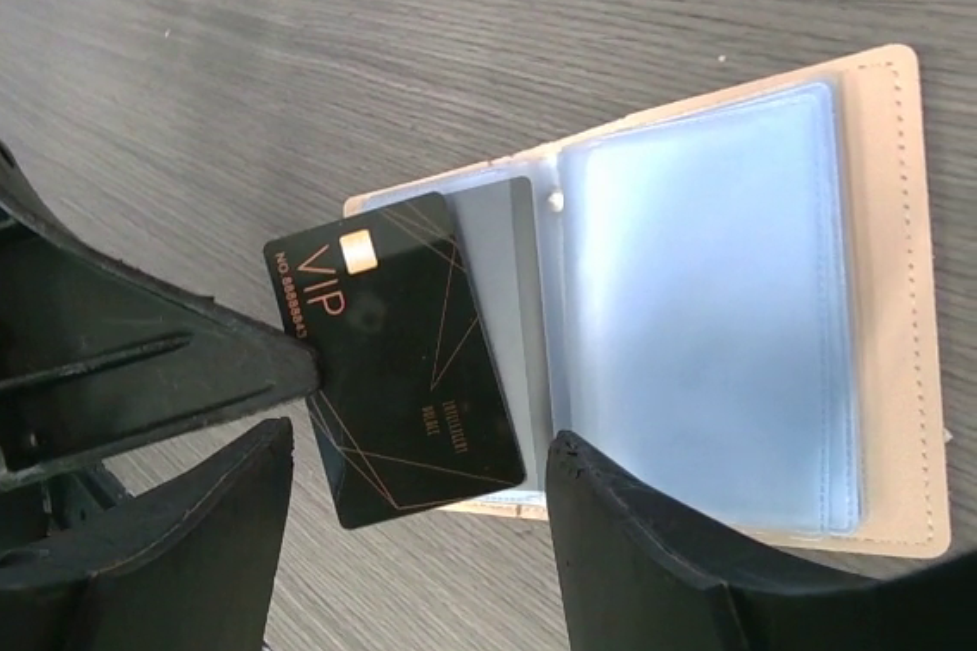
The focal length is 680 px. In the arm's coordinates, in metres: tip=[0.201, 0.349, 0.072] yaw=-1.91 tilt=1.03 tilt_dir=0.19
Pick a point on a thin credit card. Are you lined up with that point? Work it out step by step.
Thin credit card: at (409, 407)
Going straight down, the gripper lands at: (524, 423)
Offset right in the image ≈ -0.026 m
Offset up in the image ≈ 0.004 m
Image right, in the arm's axes = (cos(yaw), sin(yaw)) = (cos(-1.91), sin(-1.91)) = (-0.333, -0.943)
Image up, in the arm's axes = (-sin(yaw), cos(yaw)) = (0.943, -0.333)
Move = offset right × image right + offset up × image up = -0.026 × (-0.333, -0.943) + 0.004 × (0.943, -0.333) = (0.012, 0.023) m
New position = tip + move = (0.201, 0.349) + (0.012, 0.023) = (0.213, 0.372) m
Length of the move = √(0.012² + 0.023²) = 0.026 m
Lined up (within 0.02 m)? 0.026 ≥ 0.02, so no
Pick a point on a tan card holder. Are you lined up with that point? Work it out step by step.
Tan card holder: at (902, 436)
Going straight down, the gripper lands at: (524, 423)
Offset right in the image ≈ 0.085 m
Offset up in the image ≈ 0.003 m
Image right, in the arm's axes = (cos(yaw), sin(yaw)) = (cos(-1.91), sin(-1.91)) = (-0.333, -0.943)
Image up, in the arm's axes = (-sin(yaw), cos(yaw)) = (0.943, -0.333)
Move = offset right × image right + offset up × image up = 0.085 × (-0.333, -0.943) + 0.003 × (0.943, -0.333) = (-0.025, -0.081) m
New position = tip + move = (0.201, 0.349) + (-0.025, -0.081) = (0.176, 0.268) m
Length of the move = √((-0.025)² + (-0.081)²) = 0.085 m
Lined up (within 0.02 m)? 0.085 ≥ 0.02, so no
